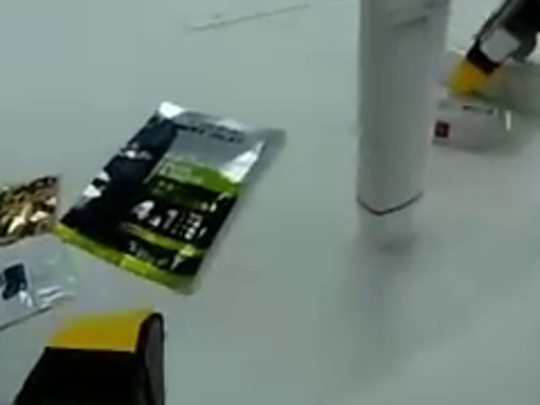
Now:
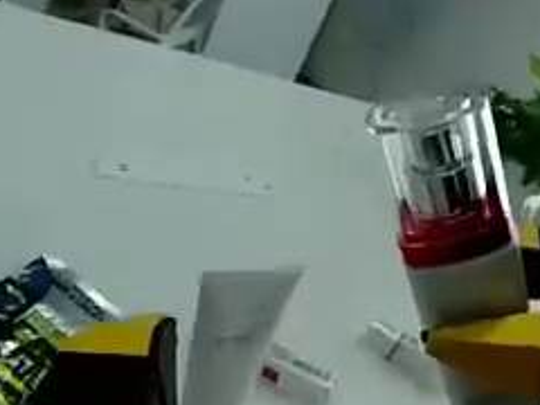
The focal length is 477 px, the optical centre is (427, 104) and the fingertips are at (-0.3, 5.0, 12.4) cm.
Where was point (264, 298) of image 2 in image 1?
out of view
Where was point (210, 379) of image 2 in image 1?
[389, 101]
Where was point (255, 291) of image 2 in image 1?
out of view
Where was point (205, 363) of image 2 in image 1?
[382, 75]
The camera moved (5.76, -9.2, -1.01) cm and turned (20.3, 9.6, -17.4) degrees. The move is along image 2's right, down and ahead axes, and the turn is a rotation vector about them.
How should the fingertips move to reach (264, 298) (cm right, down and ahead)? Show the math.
Match in image 1: out of view, so can't triangulate
Estimated depth ≈ 22.1 cm
Right of the camera ≈ -8.4 cm
Down from the camera ≈ 10.0 cm
From the fingertips = (right, down, depth) - fingertips = (-8.4, 10.0, 22.1) - (-0.3, 5.0, 12.4) = (-8.1, 5.0, 9.7) cm
Between the fingers? no
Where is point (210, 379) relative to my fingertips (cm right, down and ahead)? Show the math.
Match in image 1: (389, 101)
Lens distortion: too large to triangulate
Estimated depth ≈ 21.7 cm
Right of the camera ≈ -12.3 cm
Down from the camera ≈ 15.6 cm
From the fingertips = (right, down, depth) - fingertips = (-12.3, 15.6, 21.7) - (-0.3, 5.0, 12.4) = (-12.0, 10.6, 9.3) cm
Between the fingers? no
